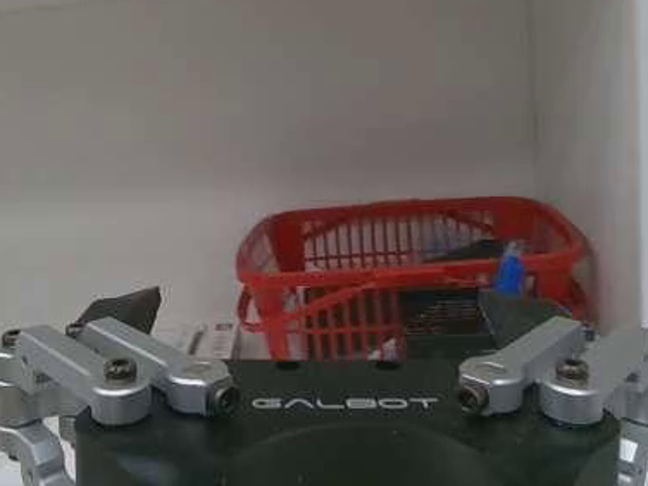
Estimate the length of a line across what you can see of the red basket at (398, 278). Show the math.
Physical size ≈ 22.5 cm
Opposite edges: (243, 289), (575, 266)
Apparent size = √((575 − 243)² + (289 − 266)²) = 333 px
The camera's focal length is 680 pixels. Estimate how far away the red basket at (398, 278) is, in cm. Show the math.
Distance from the camera = focal length × physical size / apparent size = 680 × 22.5 / 333 = 45.9 cm
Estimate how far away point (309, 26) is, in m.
0.606
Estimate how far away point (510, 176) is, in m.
0.610
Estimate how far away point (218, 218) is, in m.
0.646
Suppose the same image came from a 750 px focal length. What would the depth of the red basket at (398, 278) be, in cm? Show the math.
Distance from the camera = focal length × physical size / apparent size = 750 × 22.5 / 333 = 50.7 cm
